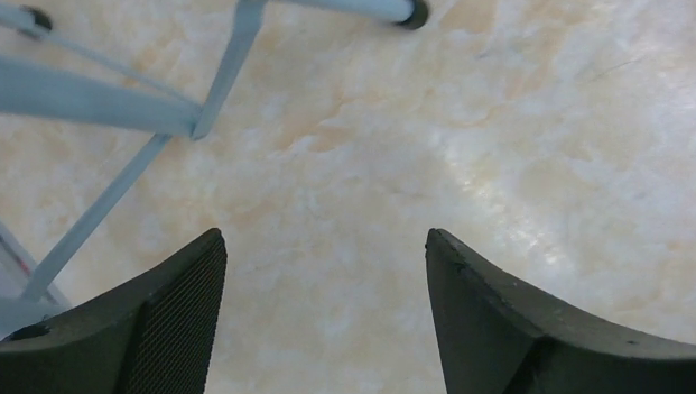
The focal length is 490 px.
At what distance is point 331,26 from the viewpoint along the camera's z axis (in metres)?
0.295

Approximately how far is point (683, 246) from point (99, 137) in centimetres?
36.6

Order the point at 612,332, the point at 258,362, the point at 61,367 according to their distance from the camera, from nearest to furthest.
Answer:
the point at 61,367, the point at 612,332, the point at 258,362

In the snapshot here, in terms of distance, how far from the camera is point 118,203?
325mm

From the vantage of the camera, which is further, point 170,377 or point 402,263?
point 402,263

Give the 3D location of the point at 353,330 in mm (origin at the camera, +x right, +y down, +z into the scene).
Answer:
(3, 83, 306)

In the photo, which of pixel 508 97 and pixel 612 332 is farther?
pixel 508 97

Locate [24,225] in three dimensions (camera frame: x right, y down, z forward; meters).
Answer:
(-0.234, 0.020, 0.337)

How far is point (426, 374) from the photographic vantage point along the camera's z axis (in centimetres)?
30.1

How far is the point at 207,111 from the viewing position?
0.302 metres

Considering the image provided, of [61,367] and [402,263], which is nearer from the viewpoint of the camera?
[61,367]

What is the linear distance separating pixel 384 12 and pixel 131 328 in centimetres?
21.2

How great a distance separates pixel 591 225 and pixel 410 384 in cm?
14.2

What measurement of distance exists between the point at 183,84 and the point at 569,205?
0.250 metres

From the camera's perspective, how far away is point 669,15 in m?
0.268

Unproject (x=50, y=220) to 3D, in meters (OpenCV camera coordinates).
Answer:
(-0.211, 0.017, 0.333)

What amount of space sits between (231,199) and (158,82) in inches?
3.64

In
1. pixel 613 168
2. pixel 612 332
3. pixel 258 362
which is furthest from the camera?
pixel 258 362

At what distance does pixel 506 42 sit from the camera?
28.1 cm

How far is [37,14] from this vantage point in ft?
1.023

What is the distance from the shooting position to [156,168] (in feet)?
1.045

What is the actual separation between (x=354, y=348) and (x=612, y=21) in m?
0.243

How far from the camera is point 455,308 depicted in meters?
0.120
